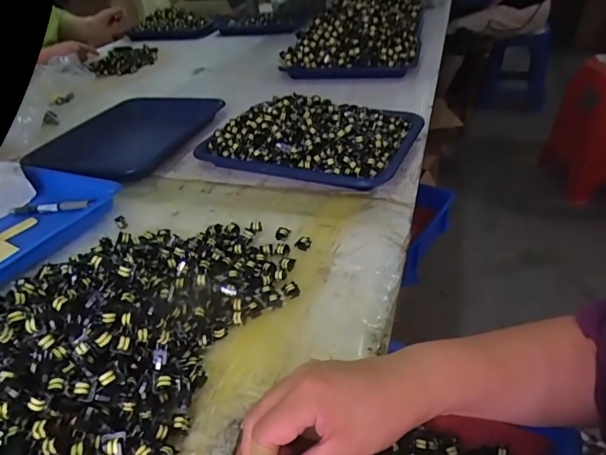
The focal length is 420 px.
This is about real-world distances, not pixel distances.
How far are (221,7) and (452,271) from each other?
1347 millimetres

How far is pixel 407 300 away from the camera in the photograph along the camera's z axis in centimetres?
123.1

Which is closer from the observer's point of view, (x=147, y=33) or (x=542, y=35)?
(x=147, y=33)

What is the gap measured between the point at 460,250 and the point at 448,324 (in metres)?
0.240

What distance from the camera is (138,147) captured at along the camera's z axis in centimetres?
78.3

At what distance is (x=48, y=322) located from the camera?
31.3 centimetres

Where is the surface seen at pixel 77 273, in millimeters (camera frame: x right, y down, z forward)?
(-186, 38, 349)

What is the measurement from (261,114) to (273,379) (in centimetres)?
45.3

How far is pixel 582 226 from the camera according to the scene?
145.7 centimetres

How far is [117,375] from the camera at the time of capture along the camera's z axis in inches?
12.20

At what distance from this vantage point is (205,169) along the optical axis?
711 millimetres

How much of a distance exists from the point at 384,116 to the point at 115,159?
468mm

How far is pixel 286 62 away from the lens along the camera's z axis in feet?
3.451

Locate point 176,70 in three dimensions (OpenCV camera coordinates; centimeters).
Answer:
(-37.6, -46.6, 125.8)

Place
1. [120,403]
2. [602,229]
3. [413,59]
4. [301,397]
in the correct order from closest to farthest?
[301,397], [120,403], [413,59], [602,229]

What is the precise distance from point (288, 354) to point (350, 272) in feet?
0.376

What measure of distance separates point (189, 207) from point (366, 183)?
242 mm

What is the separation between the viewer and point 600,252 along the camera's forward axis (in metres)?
1.429

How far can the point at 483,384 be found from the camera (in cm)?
29.3

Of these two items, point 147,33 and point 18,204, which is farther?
point 147,33

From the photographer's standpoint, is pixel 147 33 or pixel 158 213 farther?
pixel 147 33

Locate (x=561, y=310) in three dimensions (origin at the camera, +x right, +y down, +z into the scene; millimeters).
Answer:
(840, 269, 1367)

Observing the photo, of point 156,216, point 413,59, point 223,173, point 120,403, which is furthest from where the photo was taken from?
point 413,59
